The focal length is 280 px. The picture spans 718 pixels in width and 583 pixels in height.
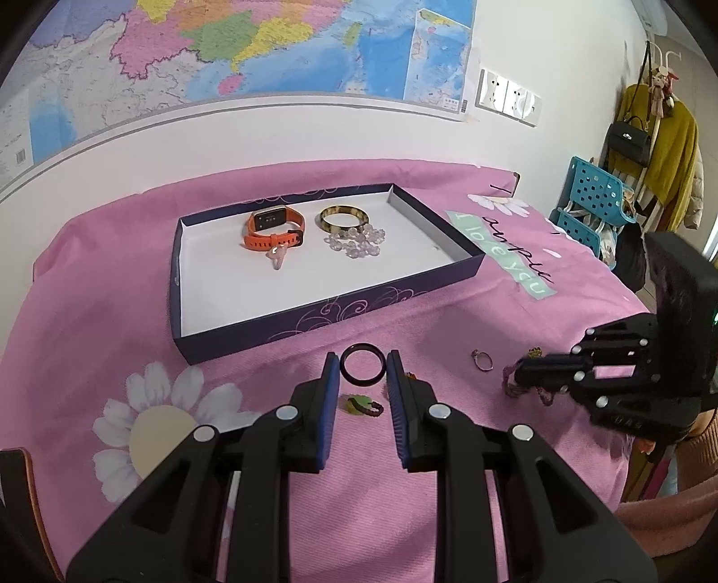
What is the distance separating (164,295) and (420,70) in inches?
19.78

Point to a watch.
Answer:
[274, 229]

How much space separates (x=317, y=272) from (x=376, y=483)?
0.636 feet

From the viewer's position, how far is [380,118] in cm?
39.9

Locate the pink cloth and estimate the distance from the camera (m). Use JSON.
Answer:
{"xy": [135, 323], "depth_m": 0.187}

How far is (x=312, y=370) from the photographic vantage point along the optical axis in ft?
0.62

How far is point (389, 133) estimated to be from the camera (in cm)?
42.7

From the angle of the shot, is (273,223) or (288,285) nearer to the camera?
(288,285)

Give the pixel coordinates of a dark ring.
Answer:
[362, 370]

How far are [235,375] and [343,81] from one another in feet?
1.35

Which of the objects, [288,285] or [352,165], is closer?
[288,285]

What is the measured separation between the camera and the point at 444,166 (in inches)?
19.80

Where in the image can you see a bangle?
(344, 218)

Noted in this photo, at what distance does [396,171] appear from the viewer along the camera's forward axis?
0.46 metres

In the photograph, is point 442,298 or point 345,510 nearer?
point 345,510

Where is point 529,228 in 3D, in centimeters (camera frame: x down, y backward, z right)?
(-10.8, -42.1, 30.0)

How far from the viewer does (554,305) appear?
27.3cm

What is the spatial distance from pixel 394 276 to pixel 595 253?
92.0 centimetres

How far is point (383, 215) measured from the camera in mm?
370

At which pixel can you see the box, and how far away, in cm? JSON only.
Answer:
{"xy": [314, 316], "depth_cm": 20.5}

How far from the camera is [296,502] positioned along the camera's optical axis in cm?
11.9

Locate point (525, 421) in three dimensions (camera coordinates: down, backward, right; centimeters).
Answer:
(10.1, -16.7, 12.6)
